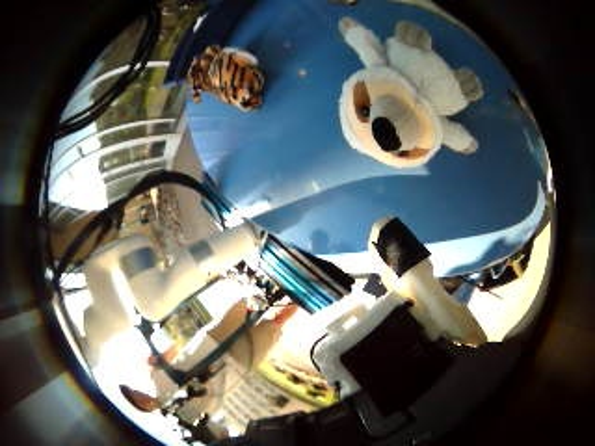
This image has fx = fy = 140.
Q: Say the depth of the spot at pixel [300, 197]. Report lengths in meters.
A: 0.213 m
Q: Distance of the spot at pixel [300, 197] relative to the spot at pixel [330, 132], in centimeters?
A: 10.1 cm
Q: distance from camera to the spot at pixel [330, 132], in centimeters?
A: 15.5 cm
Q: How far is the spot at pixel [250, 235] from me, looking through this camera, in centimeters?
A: 34.8 cm
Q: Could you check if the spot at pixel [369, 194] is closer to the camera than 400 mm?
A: yes
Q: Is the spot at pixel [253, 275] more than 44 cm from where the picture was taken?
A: yes
